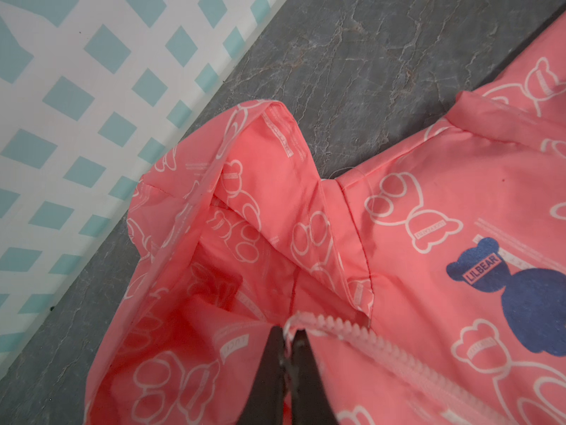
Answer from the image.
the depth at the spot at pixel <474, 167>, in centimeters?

15.1 centimeters

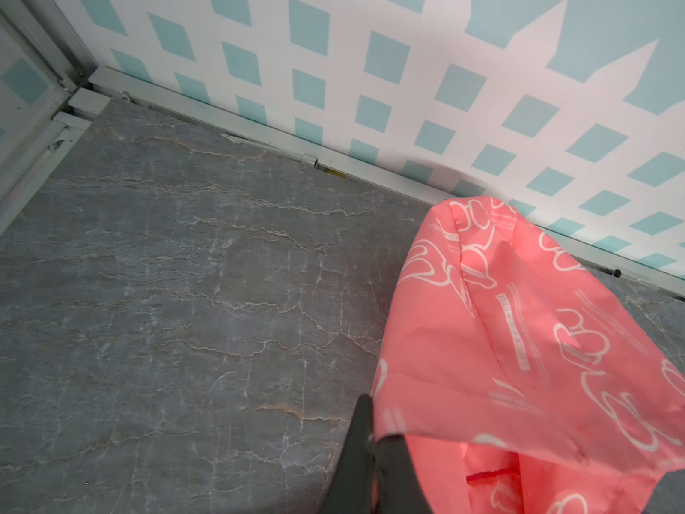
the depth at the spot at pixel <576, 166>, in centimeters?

23.2 centimeters

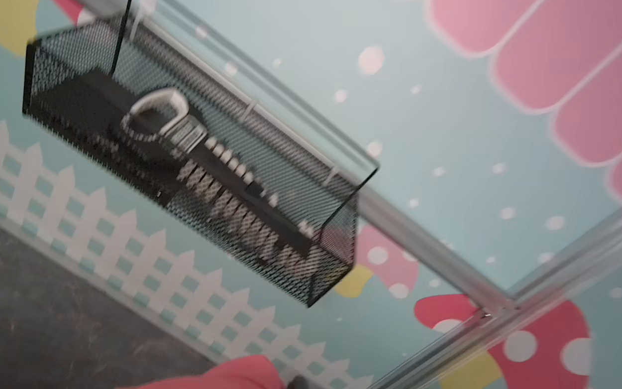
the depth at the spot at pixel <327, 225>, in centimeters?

49.5 centimeters

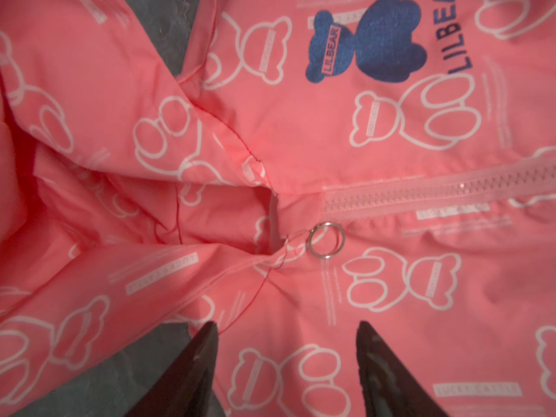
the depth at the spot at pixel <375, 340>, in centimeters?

6.8 centimeters

